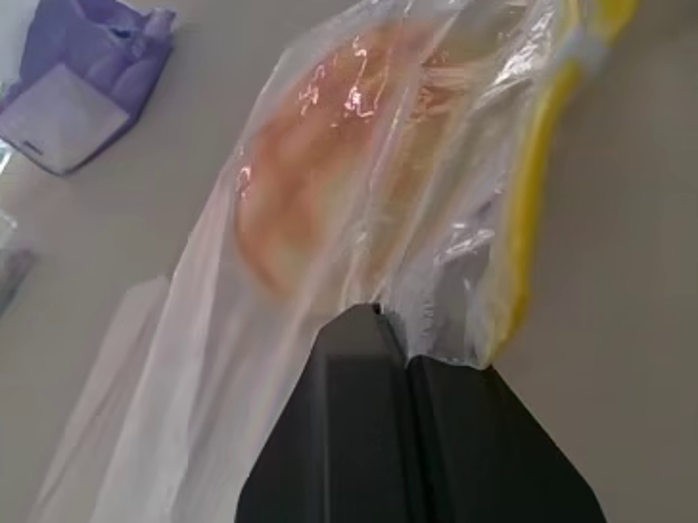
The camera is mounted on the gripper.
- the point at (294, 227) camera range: 18.8 centimeters
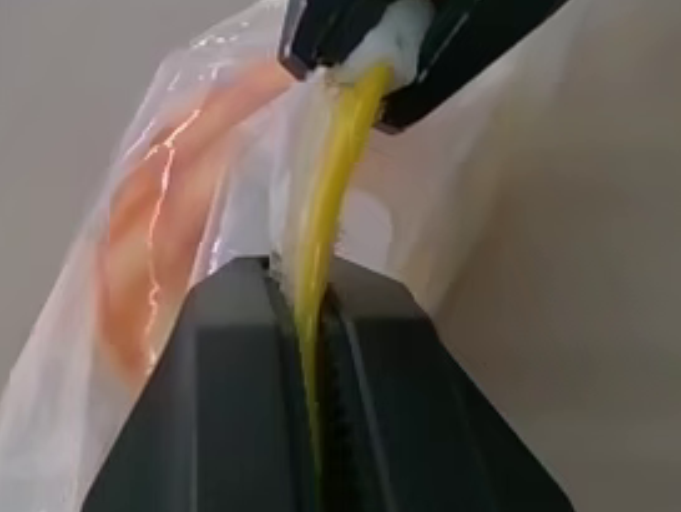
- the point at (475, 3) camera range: 9.8 centimeters
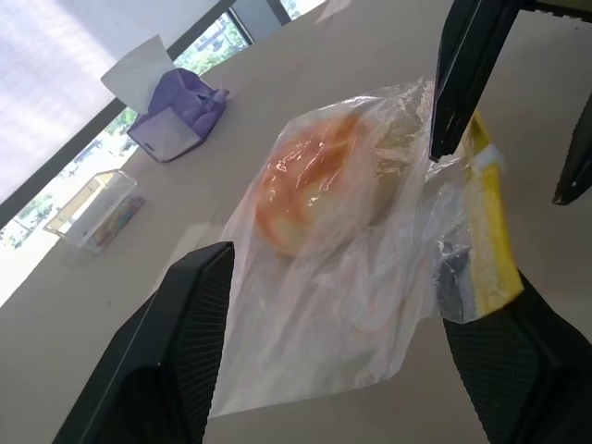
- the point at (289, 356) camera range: 16.4 centimeters
